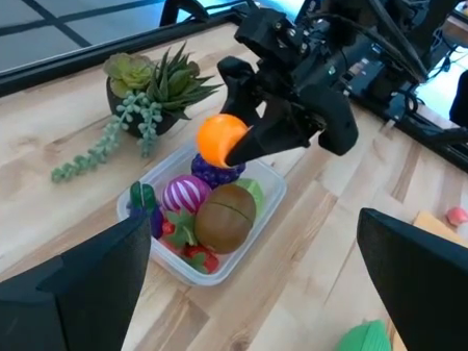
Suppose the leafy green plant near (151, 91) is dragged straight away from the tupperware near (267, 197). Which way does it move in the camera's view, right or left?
Left

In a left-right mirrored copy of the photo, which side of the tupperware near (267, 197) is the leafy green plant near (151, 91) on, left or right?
Right

